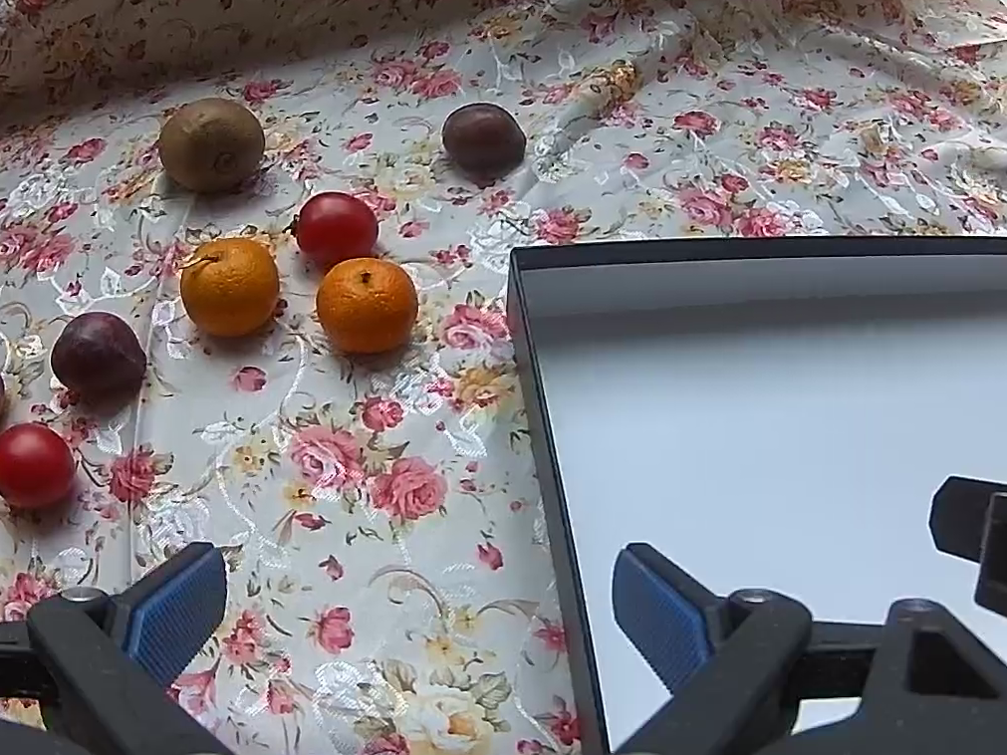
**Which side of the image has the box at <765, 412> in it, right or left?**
right

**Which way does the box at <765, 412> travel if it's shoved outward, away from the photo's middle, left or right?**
right

